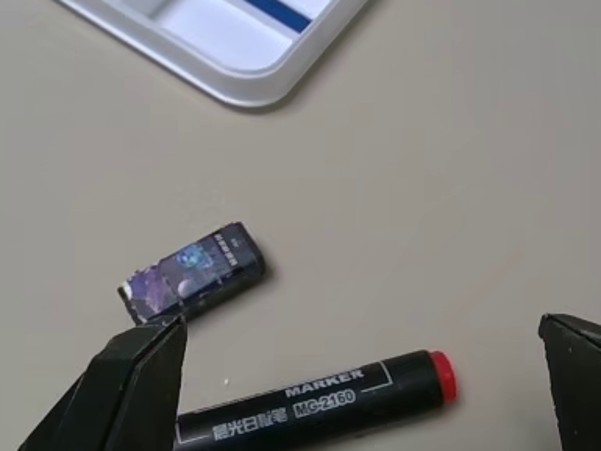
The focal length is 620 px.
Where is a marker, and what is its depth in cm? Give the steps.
Position in the image: (309, 412)
Edges: (300, 384), (316, 443)
Size in the image = √((316 - 300)² + (443 - 384)²) = 61 px
Real size ≈ 1.6 cm
Distance from the camera = focal length × real size / size in the image = 620 × 1.6 / 61 = 16.3 cm
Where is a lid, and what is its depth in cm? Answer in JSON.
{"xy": [236, 10], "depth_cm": 21.3}
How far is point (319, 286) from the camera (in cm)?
18.5
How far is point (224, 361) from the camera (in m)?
0.18
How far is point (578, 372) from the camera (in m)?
0.10
